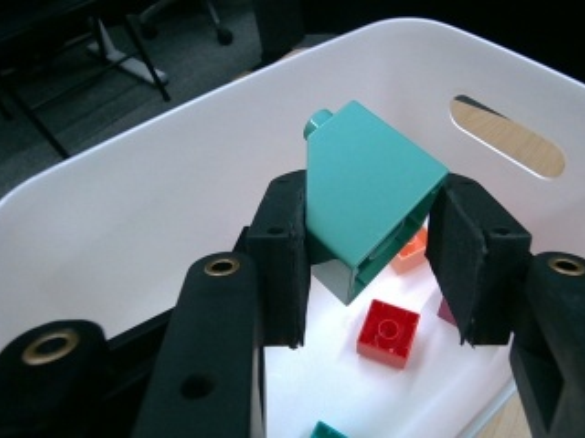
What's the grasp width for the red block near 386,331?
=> 31 millimetres
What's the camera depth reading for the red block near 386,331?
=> 247 millimetres
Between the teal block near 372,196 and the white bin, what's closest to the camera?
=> the teal block
